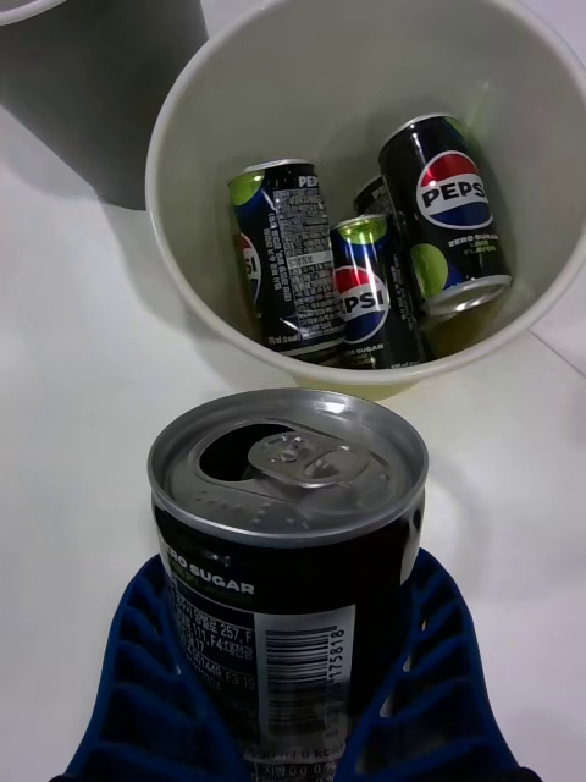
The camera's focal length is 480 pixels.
Q1. Is the can located at (440, 202)'s width bigger than 0.02 meters?
A1. yes

Q2. Please report the distance between the lens and the gray bin located at (98, 88). Use a full sentence.
A2. In this image, the depth of the gray bin located at (98, 88) is roughly 0.319 meters.

Q3. Looking at this picture, how long is the can located at (440, 202)? Use a full sentence.
A3. The length of the can located at (440, 202) is about 0.112 meters.

